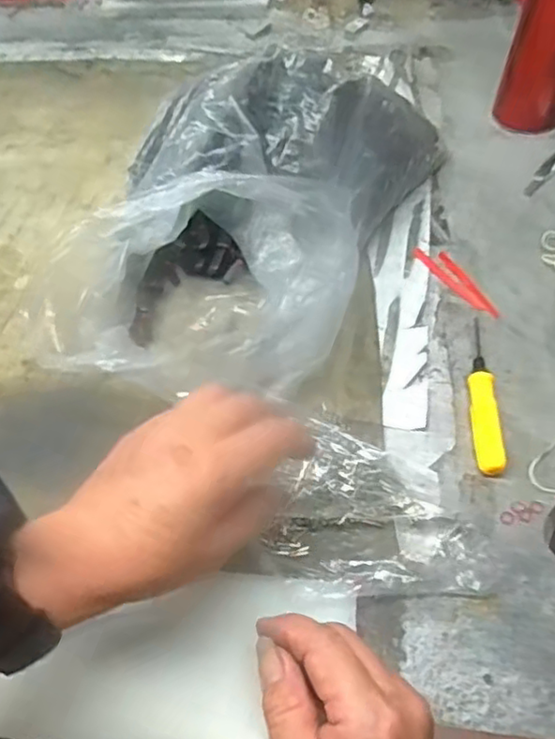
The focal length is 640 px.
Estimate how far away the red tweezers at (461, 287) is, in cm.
46.9
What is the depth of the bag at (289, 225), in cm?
45.8
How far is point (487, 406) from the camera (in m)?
0.400
